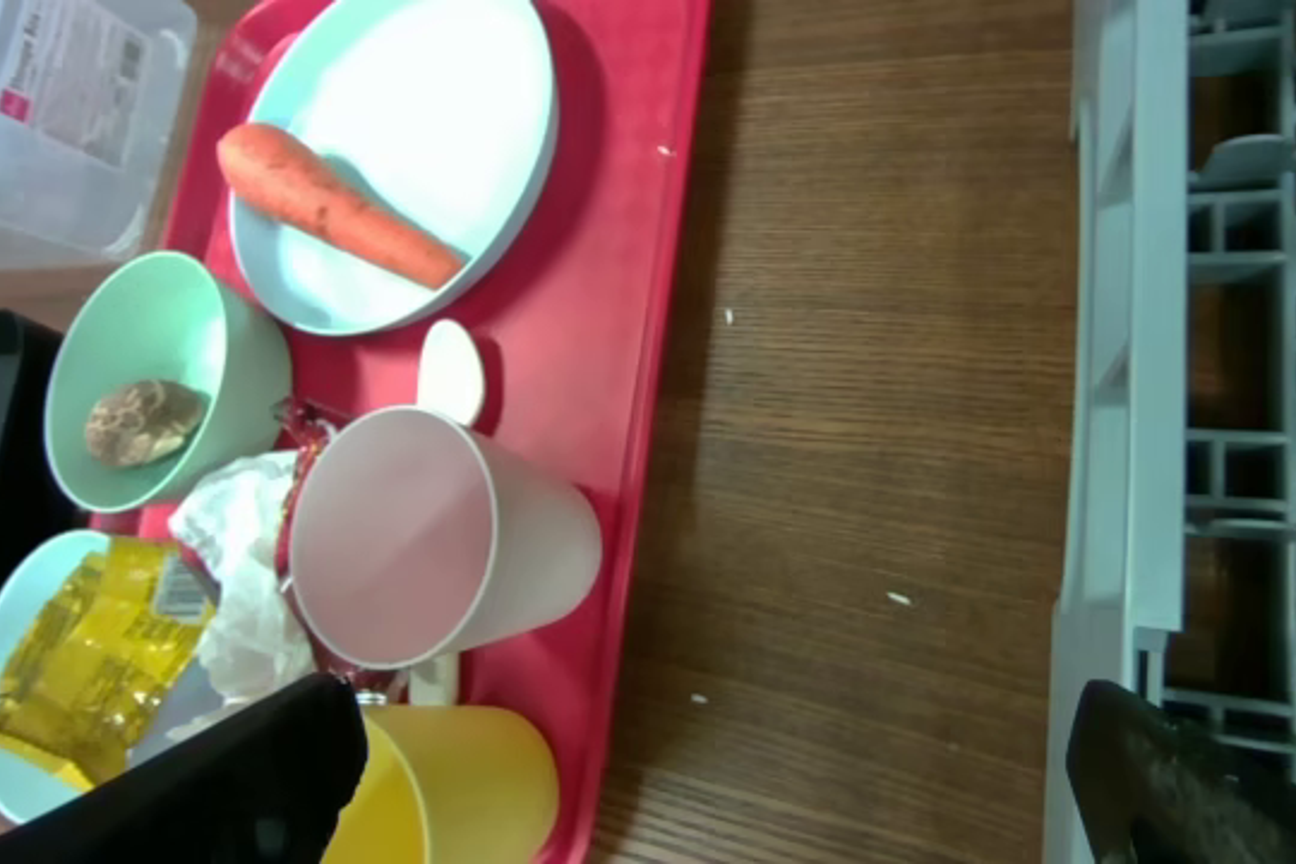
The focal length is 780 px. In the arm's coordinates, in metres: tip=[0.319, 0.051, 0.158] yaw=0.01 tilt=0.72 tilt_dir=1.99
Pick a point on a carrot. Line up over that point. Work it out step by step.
Carrot: pixel (330, 205)
Spot straight below the gripper: (884, 650)
Error right in the image ≈ -0.228 m
Error up in the image ≈ 0.184 m
Image right, in the arm's axes = (cos(yaw), sin(yaw)) = (cos(0.01), sin(0.01)) = (1.000, 0.010)
Image up, in the arm's axes = (-sin(yaw), cos(yaw)) = (-0.010, 1.000)
Move = error right × image right + error up × image up = -0.228 × (1.000, 0.010) + 0.184 × (-0.010, 1.000) = (-0.230, 0.182) m
Target = tip + move = (0.319, 0.051) + (-0.230, 0.182) = (0.089, 0.233) m
Length of the move = √((-0.230)² + 0.182²) = 0.293 m
Lined up already (within 0.02 m)? 0.293 ≥ 0.02, so no
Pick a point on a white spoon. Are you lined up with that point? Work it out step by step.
White spoon: pixel (450, 373)
Spot straight below the gripper: (884, 650)
Error right in the image ≈ -0.173 m
Error up in the image ≈ 0.108 m
Image right, in the arm's axes = (cos(yaw), sin(yaw)) = (cos(0.01), sin(0.01)) = (1.000, 0.010)
Image up, in the arm's axes = (-sin(yaw), cos(yaw)) = (-0.010, 1.000)
Move = error right × image right + error up × image up = -0.173 × (1.000, 0.010) + 0.108 × (-0.010, 1.000) = (-0.174, 0.106) m
Target = tip + move = (0.319, 0.051) + (-0.174, 0.106) = (0.145, 0.157) m
Length of the move = √((-0.174)² + 0.106²) = 0.204 m
Lined up (within 0.02 m)? 0.204 ≥ 0.02, so no
